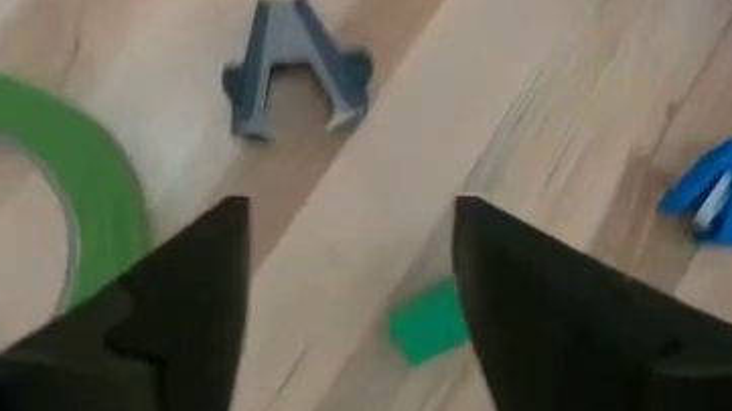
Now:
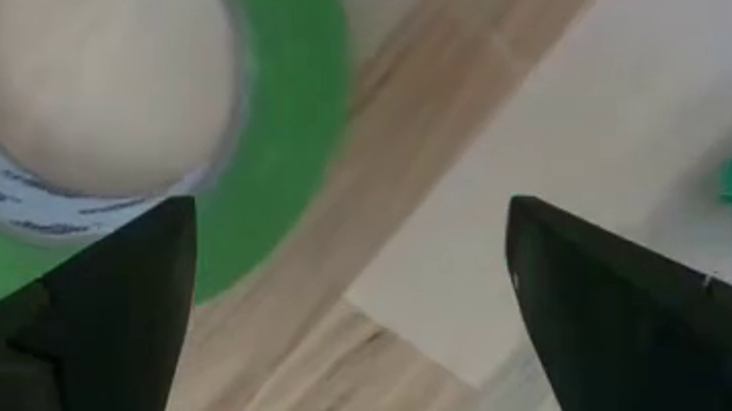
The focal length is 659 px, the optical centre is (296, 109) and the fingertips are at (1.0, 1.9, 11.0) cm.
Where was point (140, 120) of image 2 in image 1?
[0, 303]
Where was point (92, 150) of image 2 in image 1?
out of view
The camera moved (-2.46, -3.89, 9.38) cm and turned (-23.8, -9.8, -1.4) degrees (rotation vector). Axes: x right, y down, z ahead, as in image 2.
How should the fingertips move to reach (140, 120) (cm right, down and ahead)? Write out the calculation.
Same point in image 1: (0, 303)
Lens distortion: small
With the camera's turn undone = (0, 303) rotated by (23.8, 9.8, 1.4) degrees = (134, 15)
Disparity in y = 15 - 120 = -105 px
Pixels from centre = 15 - 109 = -94 px
Depth = (focal length * move down - pixels from centre * move ahead) / disparity = (659 * (-3.89) - (-94) * 9.38) / (-105) = (-2563.51 - (-881.72)) / (-105) = -1681.79 / (-105) = 16.0 cm
Right of the camera = (x - centre x) * depth / focal length = (140 - 296) * 16.0 / 659 = -3.8 cm
Down from the camera = (y - centre y) * depth / focal length = (120 - 109) * 16.0 / 659 = 0.3 cm
From the fingertips = (right, down, depth) - fingertips = (-3.8, 0.3, 16.0) - (1.0, 1.9, 11.0) = (-4.8, -1.6, 5.0) cm
Between the fingers? no
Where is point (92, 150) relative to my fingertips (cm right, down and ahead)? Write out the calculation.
Same point in image 1: out of view, so can't triangulate
Depth by eye ~ 16.7 cm
Right of the camera = (x - centre x) * depth / focal length = (92 - 296) * 16.7 / 659 = -5.2 cm
Down from the camera = (y - centre y) * depth / focal length = (150 - 109) * 16.7 / 659 = 1.0 cm
From the fingertips = (right, down, depth) - fingertips = (-5.2, 1.0, 16.7) - (1.0, 1.9, 11.0) = (-6.2, -0.9, 5.7) cm
Between the fingers? no
